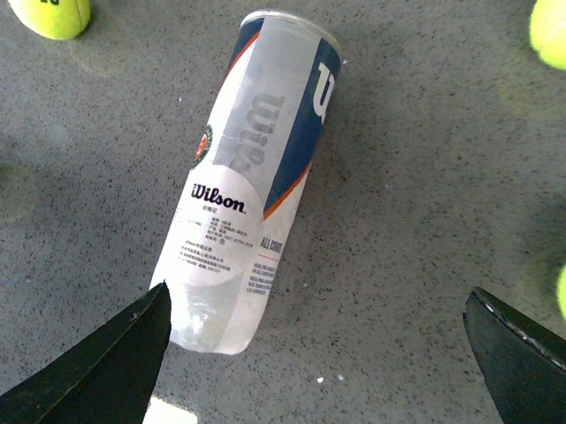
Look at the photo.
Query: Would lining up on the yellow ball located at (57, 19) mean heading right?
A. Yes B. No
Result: B
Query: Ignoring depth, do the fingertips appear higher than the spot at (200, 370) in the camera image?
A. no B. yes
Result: B
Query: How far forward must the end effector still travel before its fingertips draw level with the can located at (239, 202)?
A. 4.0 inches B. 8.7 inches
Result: A
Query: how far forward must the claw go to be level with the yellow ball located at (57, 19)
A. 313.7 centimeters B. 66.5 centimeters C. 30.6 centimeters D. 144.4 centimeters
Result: C
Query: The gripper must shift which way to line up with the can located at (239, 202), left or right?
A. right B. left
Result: B
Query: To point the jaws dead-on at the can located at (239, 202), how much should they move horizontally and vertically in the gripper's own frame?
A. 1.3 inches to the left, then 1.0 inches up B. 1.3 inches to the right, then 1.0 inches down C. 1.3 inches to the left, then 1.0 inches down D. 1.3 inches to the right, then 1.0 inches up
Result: C
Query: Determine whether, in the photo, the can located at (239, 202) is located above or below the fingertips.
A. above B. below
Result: A
